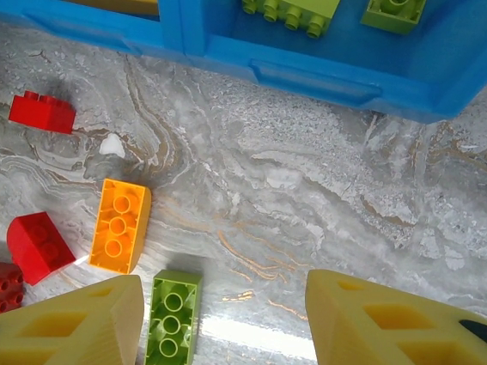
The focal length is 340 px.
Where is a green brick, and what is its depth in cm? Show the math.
Pixel: (172, 316)
Edges: (149, 317), (198, 322)
Size in pixels = √((198 − 149)² + (322 − 317)²) = 49 px
Real size ≈ 3.4 cm
Distance = focal length × real size ÷ size in pixels = 340 × 3.4 ÷ 49 = 23.6 cm
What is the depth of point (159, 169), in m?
0.255
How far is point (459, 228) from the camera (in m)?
0.222
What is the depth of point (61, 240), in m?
0.263
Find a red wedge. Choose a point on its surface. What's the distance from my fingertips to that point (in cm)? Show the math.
Where the fingertips would meet: at (223, 288), depth ≈ 9.3 cm
Red wedge: at (40, 246), depth ≈ 24.0 cm
Forward = object depth − fingertip depth = 24.0 − 9.3 = 14.7 cm
Right of the fingertips ≈ -13.0 cm
Down from the fingertips ≈ 2.6 cm
Total distance = √(forward² + right² + down²) = √(14.7² + (-13.0)² + 2.6²) = 19.8 cm
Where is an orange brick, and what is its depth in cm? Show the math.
Pixel: (119, 226)
Edges: (113, 270), (129, 182)
Size in pixels = √((129 − 113)² + (270 − 182)²) = 89 px
Real size ≈ 6.3 cm
Distance = focal length × real size ÷ size in pixels = 340 × 6.3 ÷ 89 = 24.1 cm
